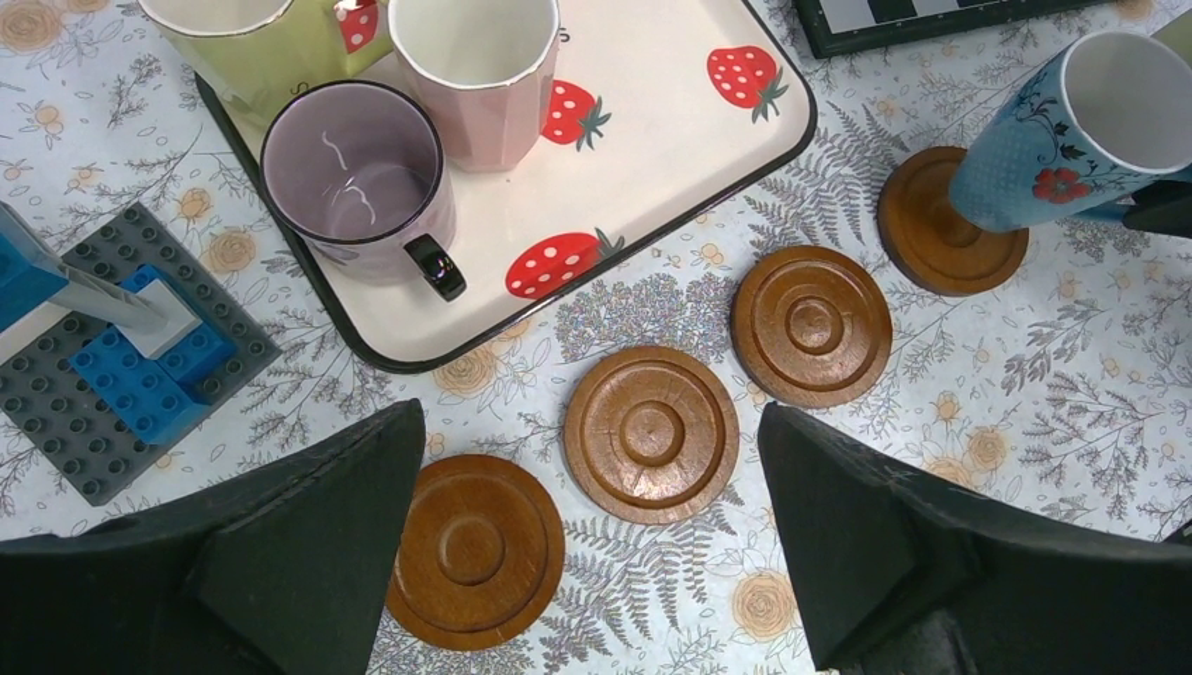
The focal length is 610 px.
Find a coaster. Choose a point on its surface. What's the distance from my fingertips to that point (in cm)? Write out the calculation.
Where the fingertips would meet: pixel (589, 420), depth ≈ 14.9 cm
Coaster: pixel (651, 436), depth ≈ 37.7 cm
Forward = object depth − fingertip depth = 37.7 − 14.9 = 22.8 cm
Right of the fingertips ≈ 3.5 cm
Down from the fingertips ≈ 3.9 cm
Total distance = √(forward² + right² + down²) = √(22.8² + 3.5² + 3.9²) = 23.4 cm
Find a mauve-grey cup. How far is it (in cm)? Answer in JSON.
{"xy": [357, 183], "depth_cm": 38.2}
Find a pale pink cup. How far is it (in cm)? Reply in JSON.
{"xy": [478, 45], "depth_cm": 34.6}
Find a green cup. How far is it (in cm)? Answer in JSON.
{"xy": [266, 48], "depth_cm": 29.2}
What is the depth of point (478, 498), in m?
0.356
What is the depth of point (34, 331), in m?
0.336
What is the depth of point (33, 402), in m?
0.336
